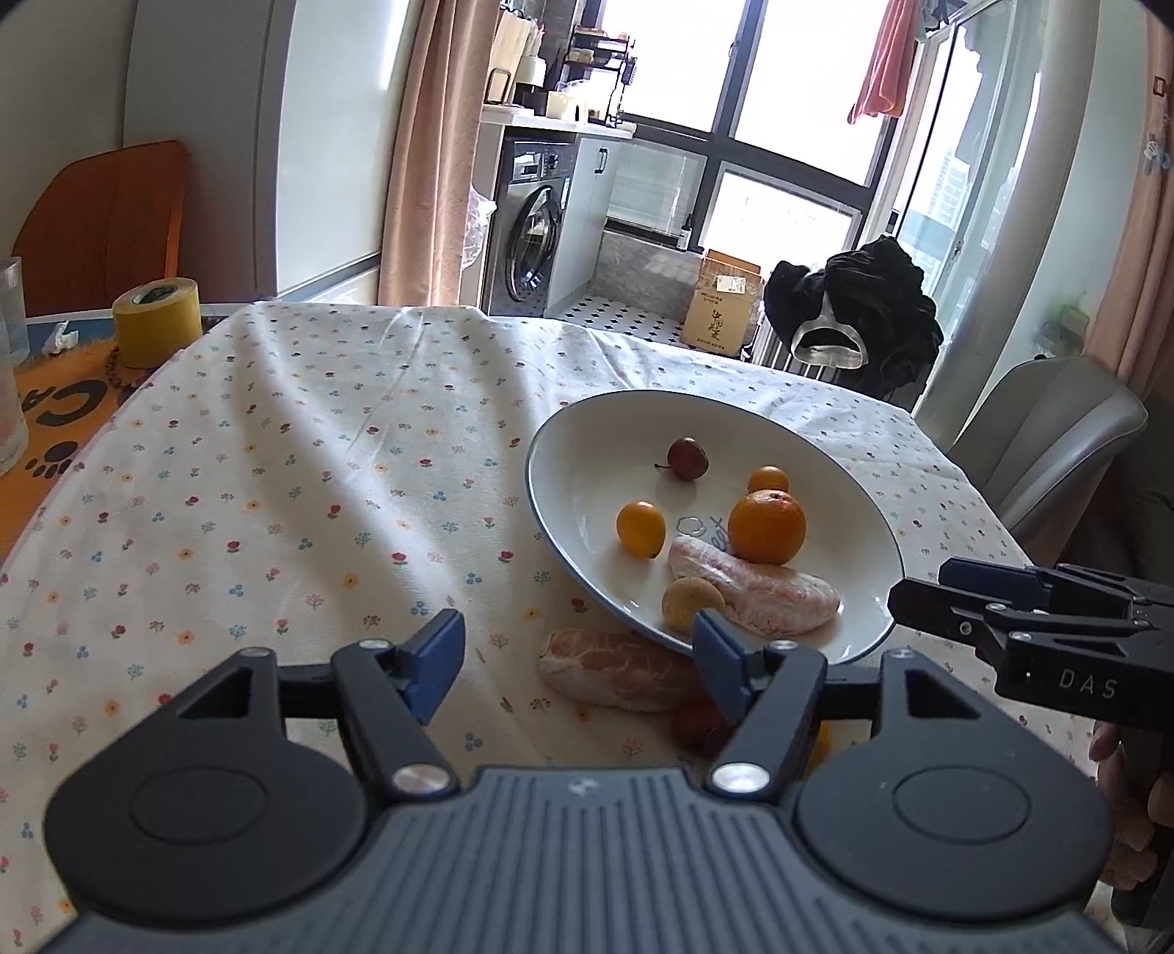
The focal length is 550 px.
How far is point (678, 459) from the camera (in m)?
0.314
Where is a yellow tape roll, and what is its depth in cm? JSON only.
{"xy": [156, 323], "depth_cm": 31.0}
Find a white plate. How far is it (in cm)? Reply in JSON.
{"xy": [588, 470], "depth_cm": 29.3}
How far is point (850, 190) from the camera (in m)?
2.147
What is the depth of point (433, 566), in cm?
23.9
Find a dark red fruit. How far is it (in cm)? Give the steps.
Position in the image: (688, 457)
Edges: (671, 444), (702, 476)
Apparent span = sqrt((702 - 671)^2 + (476 - 444)^2) = 45 px
True span: about 2.6 cm
Depth = focal length * true span / apparent span = 550 * 2.6 / 45 = 31.8 cm
